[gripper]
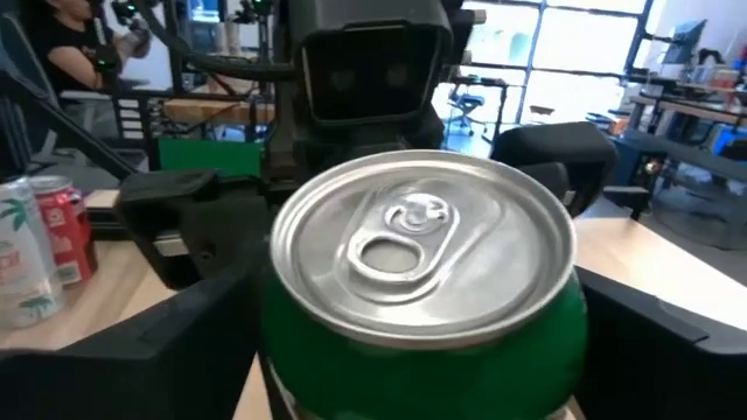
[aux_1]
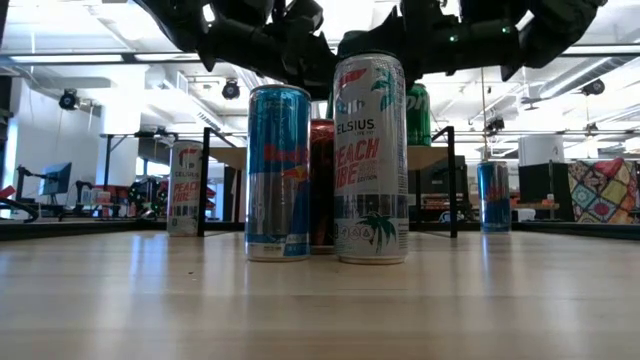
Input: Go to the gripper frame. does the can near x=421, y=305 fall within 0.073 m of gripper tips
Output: Yes
